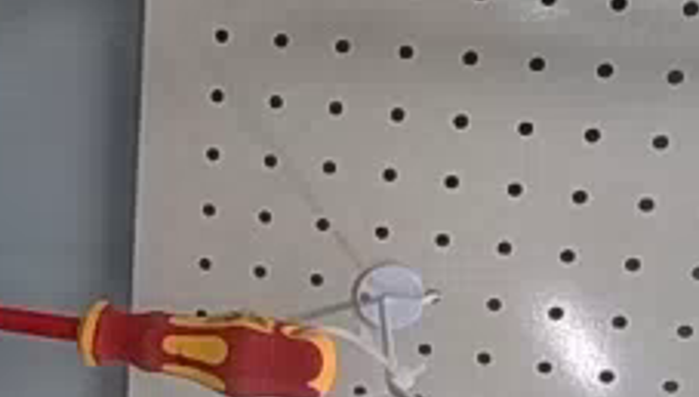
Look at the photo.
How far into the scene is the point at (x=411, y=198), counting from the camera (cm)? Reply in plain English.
The point at (x=411, y=198) has a depth from the camera of 33.1 cm.

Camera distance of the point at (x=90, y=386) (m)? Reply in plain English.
From the viewpoint of this photo, the point at (x=90, y=386) is 0.396 m away.

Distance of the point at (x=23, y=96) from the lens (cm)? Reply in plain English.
The point at (x=23, y=96) appears at a camera distance of 34.8 cm.

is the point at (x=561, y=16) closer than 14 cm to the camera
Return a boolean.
false

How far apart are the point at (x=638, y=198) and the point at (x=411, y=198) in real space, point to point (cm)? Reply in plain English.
Straight-line distance, the point at (x=638, y=198) to the point at (x=411, y=198): 10.1 cm.

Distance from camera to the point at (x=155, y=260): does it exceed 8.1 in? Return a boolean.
true

